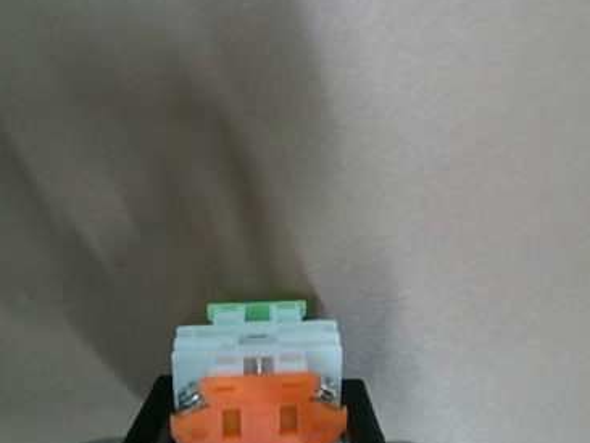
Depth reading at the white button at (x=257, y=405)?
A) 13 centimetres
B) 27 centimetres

A

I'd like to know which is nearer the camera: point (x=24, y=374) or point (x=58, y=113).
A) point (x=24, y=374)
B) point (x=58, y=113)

B

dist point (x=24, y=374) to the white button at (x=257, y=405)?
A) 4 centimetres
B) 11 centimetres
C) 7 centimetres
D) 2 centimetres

C

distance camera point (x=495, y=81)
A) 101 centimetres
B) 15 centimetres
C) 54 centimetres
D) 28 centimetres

B

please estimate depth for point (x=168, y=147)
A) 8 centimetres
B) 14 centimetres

B

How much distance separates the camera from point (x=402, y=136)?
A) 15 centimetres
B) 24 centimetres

A

